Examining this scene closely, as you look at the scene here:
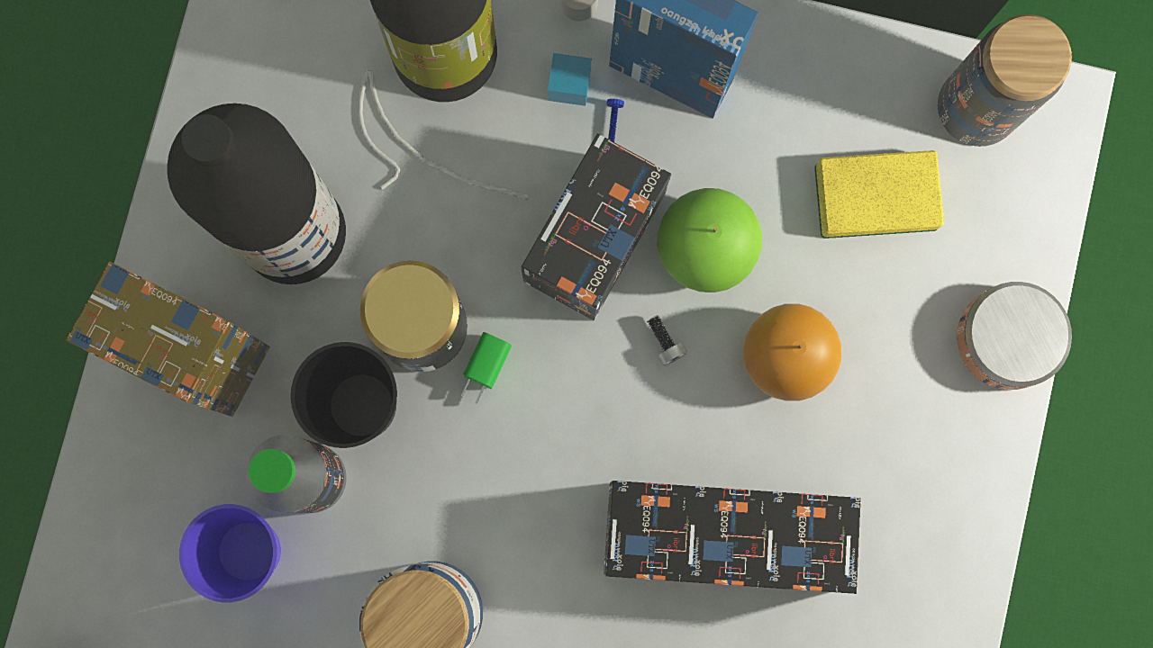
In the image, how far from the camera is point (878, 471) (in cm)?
124.7

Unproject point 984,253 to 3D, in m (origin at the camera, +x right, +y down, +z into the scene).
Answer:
(0.335, -0.058, 1.271)

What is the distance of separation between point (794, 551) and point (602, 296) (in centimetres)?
24.2

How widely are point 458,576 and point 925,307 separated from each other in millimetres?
439

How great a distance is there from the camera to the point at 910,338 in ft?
4.138

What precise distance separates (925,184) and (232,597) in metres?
0.635

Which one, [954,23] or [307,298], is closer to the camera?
[307,298]

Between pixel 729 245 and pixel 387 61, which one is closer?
pixel 729 245

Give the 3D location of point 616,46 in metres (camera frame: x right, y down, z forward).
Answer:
(0.032, -0.221, 1.227)

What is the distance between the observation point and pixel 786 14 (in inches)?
51.00

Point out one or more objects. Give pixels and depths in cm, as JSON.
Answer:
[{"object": "box", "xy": [595, 227], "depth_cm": 119.3}]

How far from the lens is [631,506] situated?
1.169 metres

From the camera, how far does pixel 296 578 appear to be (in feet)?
4.041

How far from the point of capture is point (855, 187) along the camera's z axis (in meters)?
1.252

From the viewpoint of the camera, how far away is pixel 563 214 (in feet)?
3.918

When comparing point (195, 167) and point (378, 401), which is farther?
point (378, 401)

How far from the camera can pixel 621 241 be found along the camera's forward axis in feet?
3.911

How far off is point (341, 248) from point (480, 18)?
0.239 metres
